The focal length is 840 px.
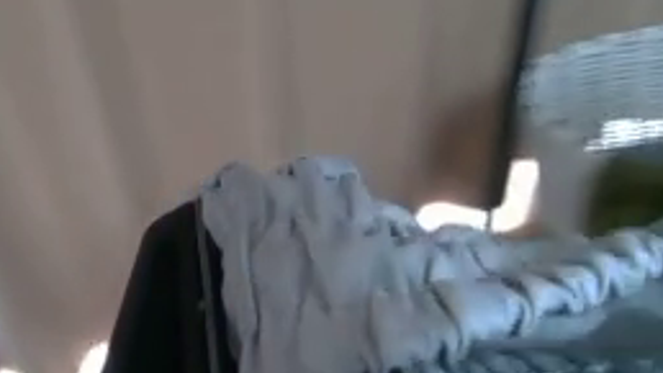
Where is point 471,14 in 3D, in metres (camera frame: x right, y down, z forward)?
(0.166, -0.210, 1.115)

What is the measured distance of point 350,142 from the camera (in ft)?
3.74

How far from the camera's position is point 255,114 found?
1007mm

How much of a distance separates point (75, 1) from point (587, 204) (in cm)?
50.7

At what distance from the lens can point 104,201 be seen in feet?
3.17

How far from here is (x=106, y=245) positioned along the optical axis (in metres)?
1.01

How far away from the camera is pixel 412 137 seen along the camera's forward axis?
1.18 metres

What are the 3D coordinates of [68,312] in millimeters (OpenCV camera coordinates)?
(-344, 164, 1064)

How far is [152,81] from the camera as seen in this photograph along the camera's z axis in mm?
922

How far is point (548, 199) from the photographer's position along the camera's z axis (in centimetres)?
94.0

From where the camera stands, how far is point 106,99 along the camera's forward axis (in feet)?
2.90

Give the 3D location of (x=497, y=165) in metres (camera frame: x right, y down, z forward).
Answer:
(0.178, -0.021, 0.992)

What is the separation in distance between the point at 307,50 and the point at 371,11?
8.5cm

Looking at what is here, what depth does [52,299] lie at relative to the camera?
3.379 feet
